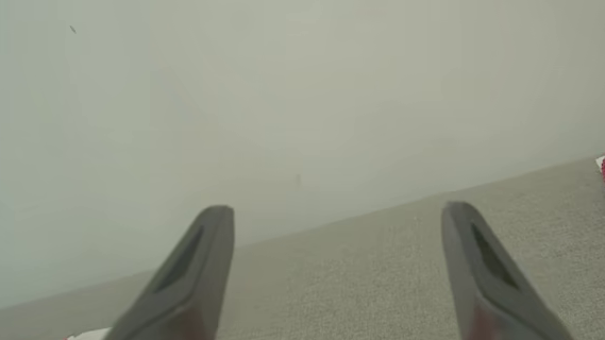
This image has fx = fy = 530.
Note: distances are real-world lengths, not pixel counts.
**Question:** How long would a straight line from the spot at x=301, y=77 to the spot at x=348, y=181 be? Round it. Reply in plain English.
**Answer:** The spot at x=301, y=77 and the spot at x=348, y=181 sit about 0.14 meters from each other.

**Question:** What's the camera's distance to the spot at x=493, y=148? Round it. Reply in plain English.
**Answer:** The depth of the spot at x=493, y=148 is 0.60 meters.

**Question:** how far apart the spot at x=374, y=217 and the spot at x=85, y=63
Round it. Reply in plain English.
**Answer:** Measured in 3D, the distance from the spot at x=374, y=217 to the spot at x=85, y=63 is 0.40 meters.

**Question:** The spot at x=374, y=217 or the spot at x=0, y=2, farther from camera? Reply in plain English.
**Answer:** Looking at the spot at x=374, y=217 and the spot at x=0, y=2, the one further back is the spot at x=0, y=2.

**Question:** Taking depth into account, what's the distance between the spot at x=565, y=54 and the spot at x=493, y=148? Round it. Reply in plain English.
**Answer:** The direct distance between the spot at x=565, y=54 and the spot at x=493, y=148 works out to 0.13 meters.

